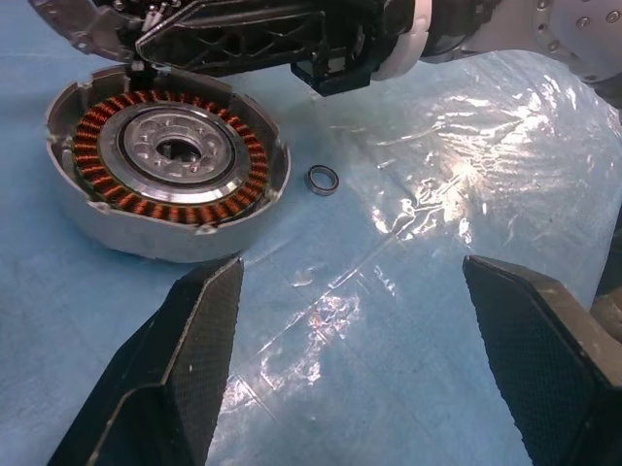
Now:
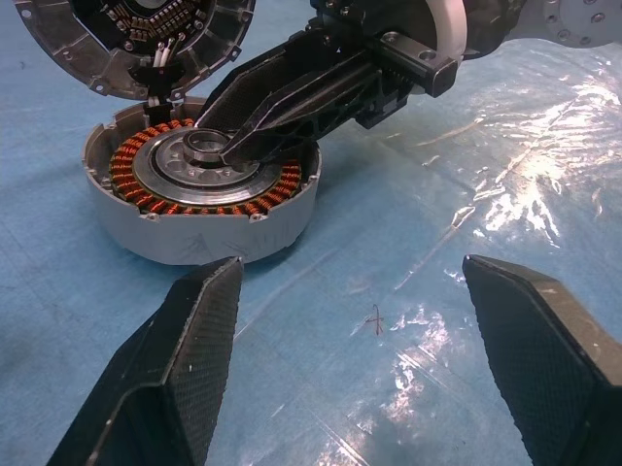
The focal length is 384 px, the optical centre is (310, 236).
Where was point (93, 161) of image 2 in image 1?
[67, 123]
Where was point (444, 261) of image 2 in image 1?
[380, 266]
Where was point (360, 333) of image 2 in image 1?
[298, 323]
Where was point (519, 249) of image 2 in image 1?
[440, 264]
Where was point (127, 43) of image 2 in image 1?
[118, 2]
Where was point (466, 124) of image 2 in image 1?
[424, 130]
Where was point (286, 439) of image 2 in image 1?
[226, 409]
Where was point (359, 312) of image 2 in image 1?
[300, 304]
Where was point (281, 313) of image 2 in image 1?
hidden
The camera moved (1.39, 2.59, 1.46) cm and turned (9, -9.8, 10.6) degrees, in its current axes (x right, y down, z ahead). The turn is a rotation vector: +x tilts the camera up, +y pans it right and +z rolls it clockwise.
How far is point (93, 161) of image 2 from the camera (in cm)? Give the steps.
Same point in image 1: (67, 123)
Lens distortion: small
Corrected for the turn = (67, 123) rotated by (-9, 9.8, -10.6) degrees = (146, 228)
Shift in y = 228 - 161 = 67 px
Pixels from centre = 228 - 236 = -8 px
Depth = (focal length * move down - pixels from centre * move ahead) / shift = (384 * 2.59 - (-8) * 1.46) / 67 = (994.56 - (-11.68)) / 67 = 1006.24 / 67 = 15.0 cm
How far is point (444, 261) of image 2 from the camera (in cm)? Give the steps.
Same point in image 1: (380, 266)
Lens distortion: small
Corrected for the turn = (380, 266) rotated by (-9, 9.8, -10.6) degrees = (464, 310)
Shift in y = 310 - 261 = 49 px
Pixels from centre = 310 - 236 = 74 px
Depth = (focal length * move down - pixels from centre * move ahead) / shift = (384 * 2.59 - 74 * 1.46) / 49 = (994.56 - 108.04) / 49 = 886.52 / 49 = 18.1 cm
